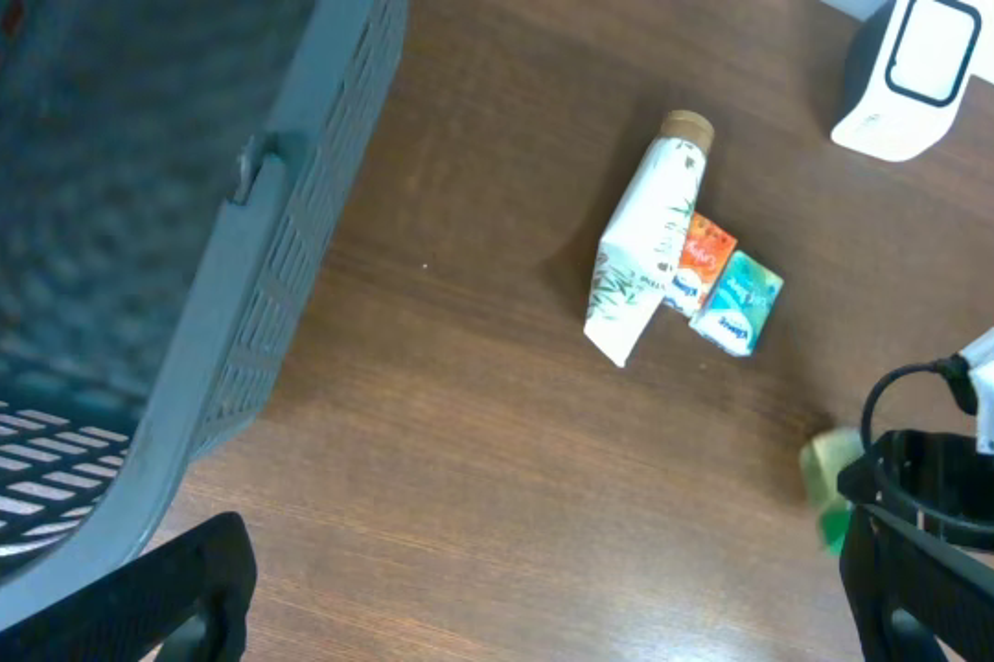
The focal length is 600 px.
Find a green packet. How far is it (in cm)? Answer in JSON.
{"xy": [728, 322], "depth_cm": 48.8}
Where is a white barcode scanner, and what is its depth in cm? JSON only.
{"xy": [912, 52], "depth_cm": 51.2}
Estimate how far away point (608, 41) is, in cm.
53.4
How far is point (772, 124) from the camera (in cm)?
55.9
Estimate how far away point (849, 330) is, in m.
0.55
